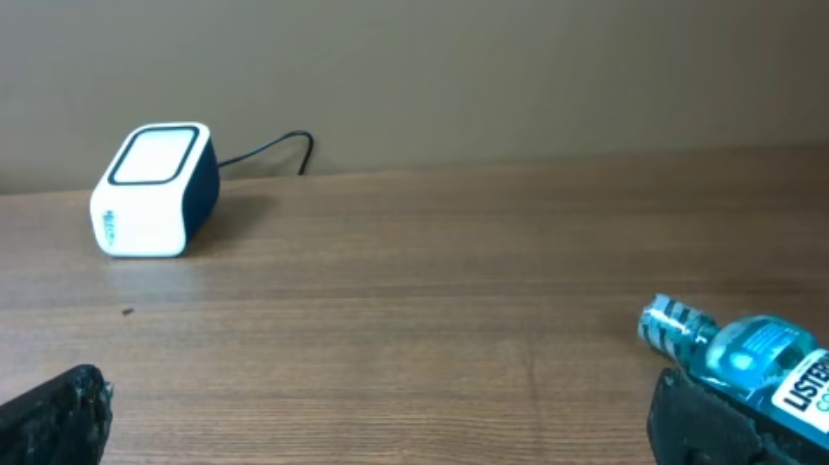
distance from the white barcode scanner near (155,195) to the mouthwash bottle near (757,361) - 44 cm
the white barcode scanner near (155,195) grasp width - 11 cm
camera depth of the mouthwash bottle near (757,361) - 28 cm
